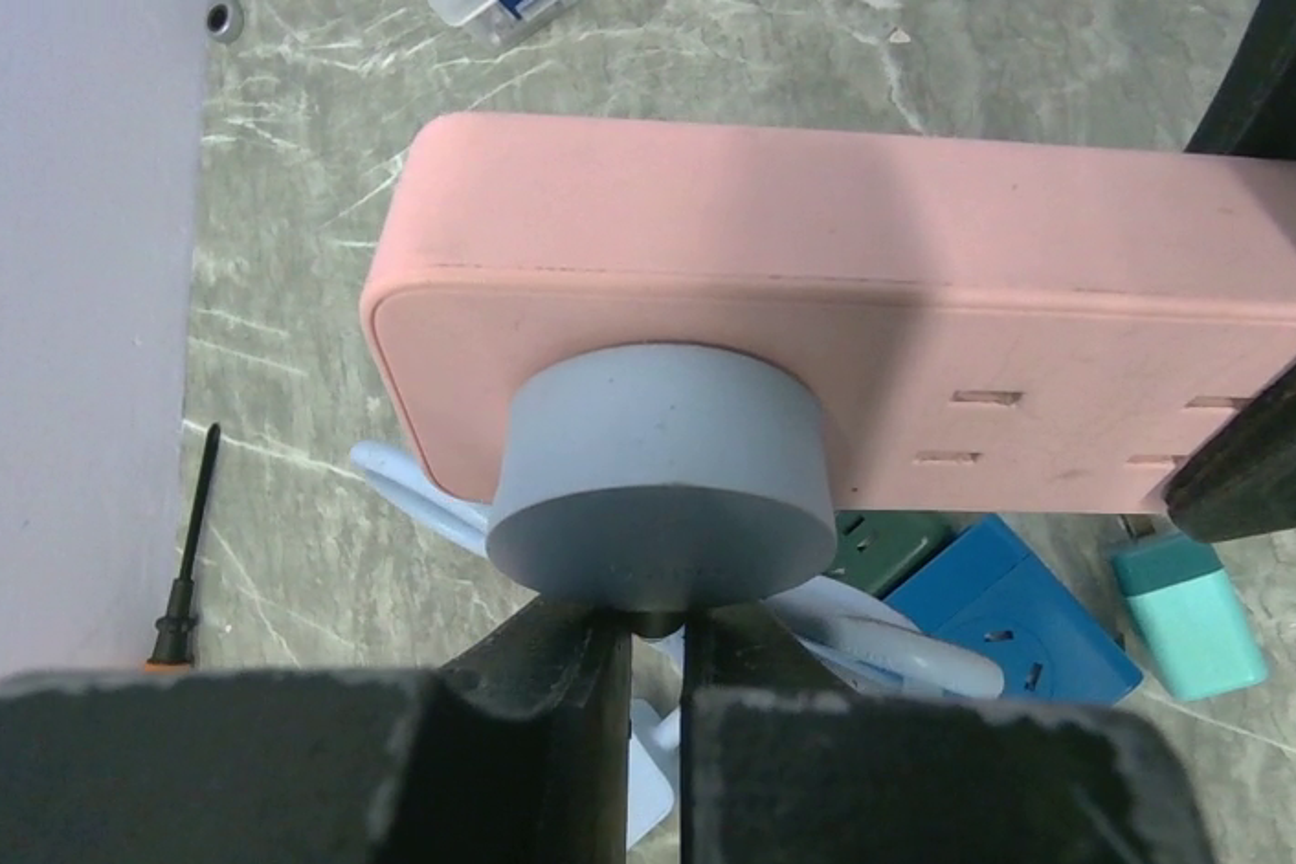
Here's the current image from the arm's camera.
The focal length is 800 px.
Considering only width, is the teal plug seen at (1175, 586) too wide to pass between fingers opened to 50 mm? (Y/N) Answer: N
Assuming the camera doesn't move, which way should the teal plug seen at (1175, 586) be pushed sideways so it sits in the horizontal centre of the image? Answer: left
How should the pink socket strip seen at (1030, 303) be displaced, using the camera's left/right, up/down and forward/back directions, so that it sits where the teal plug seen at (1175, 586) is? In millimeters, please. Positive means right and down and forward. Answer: 103, 53, 146
